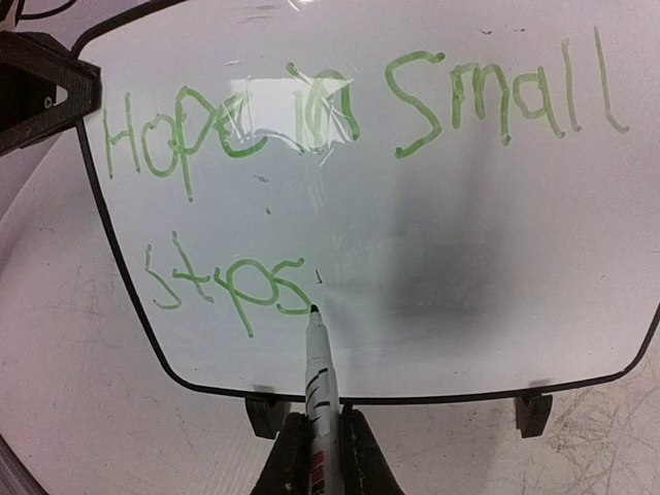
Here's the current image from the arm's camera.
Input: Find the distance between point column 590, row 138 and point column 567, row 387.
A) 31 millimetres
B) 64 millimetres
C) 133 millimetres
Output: C) 133 millimetres
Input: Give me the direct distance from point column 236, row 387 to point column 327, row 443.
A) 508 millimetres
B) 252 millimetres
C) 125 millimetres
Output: C) 125 millimetres
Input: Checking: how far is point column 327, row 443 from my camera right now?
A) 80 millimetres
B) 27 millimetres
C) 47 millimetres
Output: A) 80 millimetres
